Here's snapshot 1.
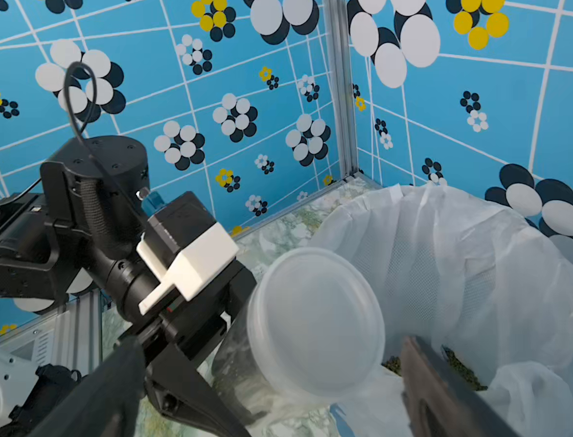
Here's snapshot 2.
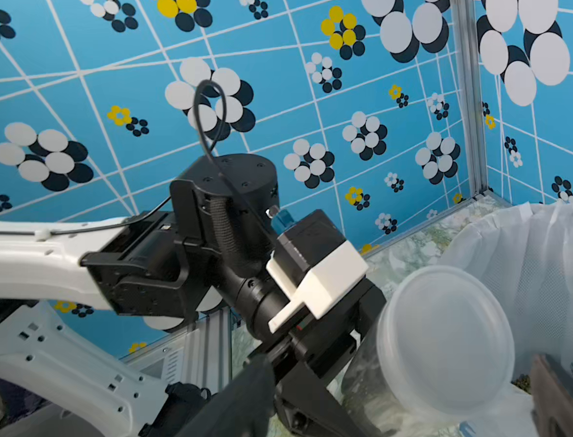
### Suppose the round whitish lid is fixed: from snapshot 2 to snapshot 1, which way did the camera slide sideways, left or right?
right

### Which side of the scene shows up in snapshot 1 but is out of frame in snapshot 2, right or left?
right

